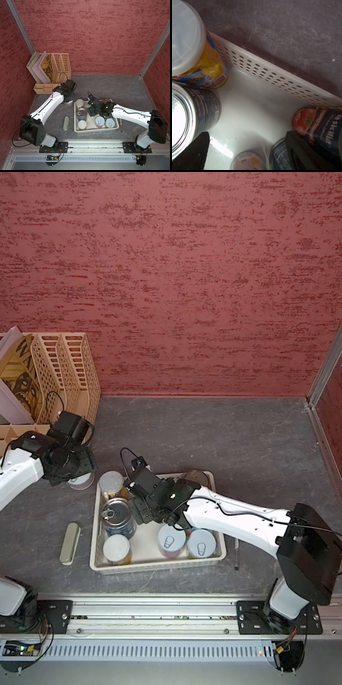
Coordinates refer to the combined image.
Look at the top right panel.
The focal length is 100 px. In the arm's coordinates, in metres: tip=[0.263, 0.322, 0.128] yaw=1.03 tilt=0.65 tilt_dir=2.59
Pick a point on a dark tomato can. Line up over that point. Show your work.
Dark tomato can: at (332, 132)
Where the gripper would land: (246, 119)
Error right in the image ≈ 0.103 m
Error up in the image ≈ 0.000 m
Image right, in the arm's axes = (cos(yaw), sin(yaw)) = (cos(1.03), sin(1.03)) = (0.515, 0.857)
Image up, in the arm's axes = (-sin(yaw), cos(yaw)) = (-0.857, 0.515)
Move = error right × image right + error up × image up = 0.103 × (0.515, 0.857) + 0.000 × (-0.857, 0.515) = (0.053, 0.088) m
New position = tip + move = (0.263, 0.322) + (0.053, 0.088) = (0.316, 0.410) m
Length of the move = √(0.053² + 0.088²) = 0.103 m
Lined up before the move (within 0.02 m)? 0.103 ≥ 0.02, so no
